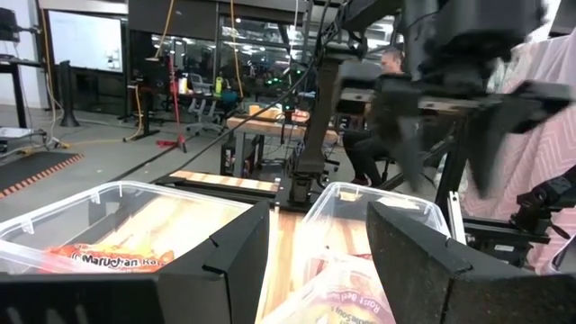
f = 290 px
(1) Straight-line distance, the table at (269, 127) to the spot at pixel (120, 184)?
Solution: About 1.696m.
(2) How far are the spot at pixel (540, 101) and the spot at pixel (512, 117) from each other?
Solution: About 0.023m.
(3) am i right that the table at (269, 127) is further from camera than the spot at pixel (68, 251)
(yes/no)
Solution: Yes.
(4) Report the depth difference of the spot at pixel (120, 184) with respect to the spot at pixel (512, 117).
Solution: About 0.217m.
